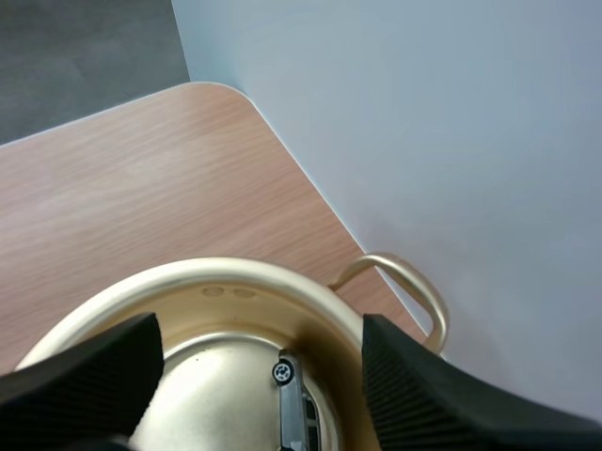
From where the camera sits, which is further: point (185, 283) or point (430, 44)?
point (185, 283)

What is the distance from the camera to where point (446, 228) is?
0.167 m

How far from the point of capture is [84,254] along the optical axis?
230 mm

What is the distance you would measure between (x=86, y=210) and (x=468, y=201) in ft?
0.766

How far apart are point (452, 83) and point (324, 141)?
0.110 m

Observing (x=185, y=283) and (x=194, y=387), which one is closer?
(x=185, y=283)

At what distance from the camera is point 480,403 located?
63 millimetres

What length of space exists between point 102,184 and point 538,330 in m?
0.268

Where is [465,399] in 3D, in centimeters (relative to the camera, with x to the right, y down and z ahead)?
(2.9, 3.0, 6.4)

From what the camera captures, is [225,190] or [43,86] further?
[43,86]

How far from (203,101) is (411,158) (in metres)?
0.199

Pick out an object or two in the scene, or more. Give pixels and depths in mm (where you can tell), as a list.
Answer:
- pot (245, 283): 159 mm
- car (292, 410)
- counter (140, 170): 261 mm
- looped handle (406, 283)

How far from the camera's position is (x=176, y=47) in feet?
4.518

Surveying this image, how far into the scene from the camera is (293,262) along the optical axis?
0.241m

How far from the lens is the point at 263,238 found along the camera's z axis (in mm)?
247

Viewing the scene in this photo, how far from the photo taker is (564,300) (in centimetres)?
12.8

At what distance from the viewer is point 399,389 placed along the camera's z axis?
3.25 inches

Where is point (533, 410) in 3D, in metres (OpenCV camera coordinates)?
(0.039, 0.030, 0.060)
